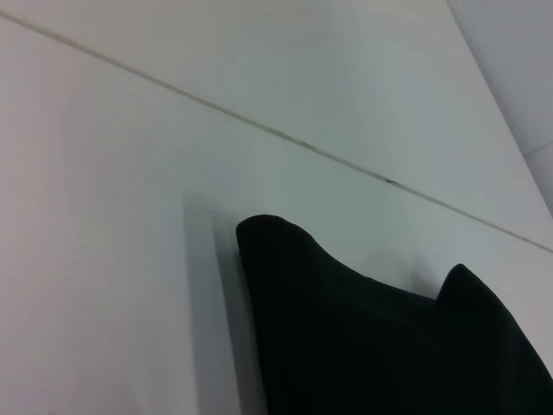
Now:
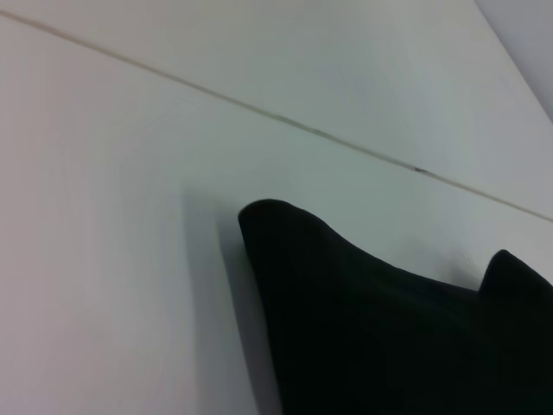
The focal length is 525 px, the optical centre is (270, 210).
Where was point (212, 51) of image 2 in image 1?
[212, 63]
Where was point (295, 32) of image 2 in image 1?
[285, 43]
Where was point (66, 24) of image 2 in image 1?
[83, 36]
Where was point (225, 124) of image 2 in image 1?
[222, 136]
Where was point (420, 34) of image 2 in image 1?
[398, 44]
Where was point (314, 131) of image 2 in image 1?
[299, 143]
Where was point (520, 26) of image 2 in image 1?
[490, 39]
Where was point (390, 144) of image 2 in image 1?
[365, 156]
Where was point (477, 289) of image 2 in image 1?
[435, 297]
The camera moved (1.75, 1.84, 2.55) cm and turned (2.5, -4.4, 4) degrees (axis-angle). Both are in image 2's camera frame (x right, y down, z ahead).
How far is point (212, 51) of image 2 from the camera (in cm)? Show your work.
Match in image 1: (212, 63)
Lens distortion: small
With the camera's turn undone = (212, 63) rotated by (-2.5, 4.4, -4) degrees = (244, 91)
Parallax in y = 91 - 51 = 40 px
Pixels from centre = 91 - 210 = -119 px
Depth = (focal length * move down - pixels from centre * move ahead) / parallax = (525 * 1.84 - (-119) * 2.55) / 40 = (966 - (-303.45)) / 40 = 1269.45 / 40 = 31.7 cm
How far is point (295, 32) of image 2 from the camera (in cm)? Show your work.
Match in image 1: (285, 43)
Lens distortion: small
With the camera's turn undone = (285, 43) rotated by (-2.5, 4.4, -4) degrees = (314, 65)
Parallax in y = 65 - 32 = 33 px
Pixels from centre = 65 - 210 = -145 px
Depth = (focal length * move down - pixels from centre * move ahead) / parallax = (525 * 1.84 - (-145) * 2.55) / 33 = (966 - (-369.75)) / 33 = 1335.75 / 33 = 40.5 cm
